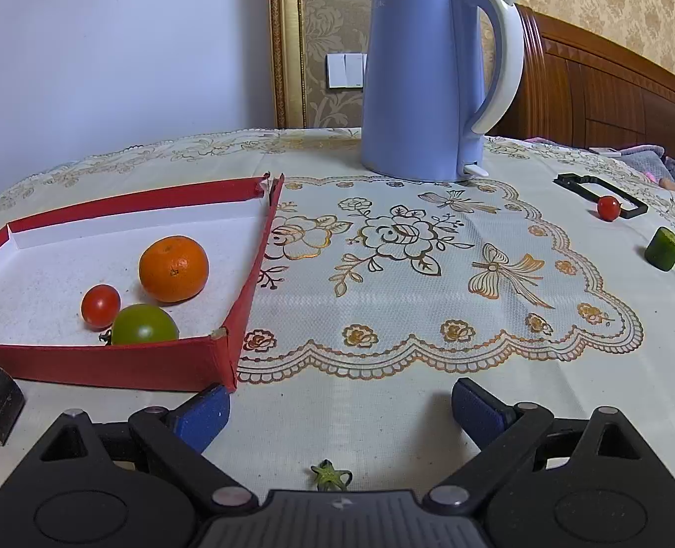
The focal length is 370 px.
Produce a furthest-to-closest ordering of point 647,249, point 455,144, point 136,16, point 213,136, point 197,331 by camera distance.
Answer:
point 136,16
point 213,136
point 455,144
point 647,249
point 197,331

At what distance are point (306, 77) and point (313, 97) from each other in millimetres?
58

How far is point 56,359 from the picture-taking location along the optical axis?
0.467 feet

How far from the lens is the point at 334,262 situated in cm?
25.3

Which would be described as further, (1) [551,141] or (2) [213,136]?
(1) [551,141]

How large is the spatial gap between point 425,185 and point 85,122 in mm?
979

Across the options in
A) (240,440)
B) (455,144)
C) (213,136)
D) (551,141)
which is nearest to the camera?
(240,440)

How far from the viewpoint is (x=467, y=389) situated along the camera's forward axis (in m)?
0.12

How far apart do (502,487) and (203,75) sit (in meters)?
1.04

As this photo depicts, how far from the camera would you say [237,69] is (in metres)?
0.85

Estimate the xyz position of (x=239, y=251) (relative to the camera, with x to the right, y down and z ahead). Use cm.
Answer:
(-7.2, -1.7, 26.5)

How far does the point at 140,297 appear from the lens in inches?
8.82

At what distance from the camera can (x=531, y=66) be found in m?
0.81

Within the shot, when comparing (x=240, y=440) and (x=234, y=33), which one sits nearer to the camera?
(x=240, y=440)

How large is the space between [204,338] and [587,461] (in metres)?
0.14

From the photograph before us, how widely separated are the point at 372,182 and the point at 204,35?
0.76 m

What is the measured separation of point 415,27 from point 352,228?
0.741 ft

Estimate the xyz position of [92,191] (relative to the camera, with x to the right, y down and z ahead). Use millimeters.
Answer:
(-354, -126, 444)

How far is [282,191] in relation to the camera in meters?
0.37

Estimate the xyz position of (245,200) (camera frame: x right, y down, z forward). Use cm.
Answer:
(-7.8, -6.3, 30.4)

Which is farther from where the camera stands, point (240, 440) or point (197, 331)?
point (197, 331)

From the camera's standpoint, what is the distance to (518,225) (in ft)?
0.97

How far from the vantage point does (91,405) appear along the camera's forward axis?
15.0cm
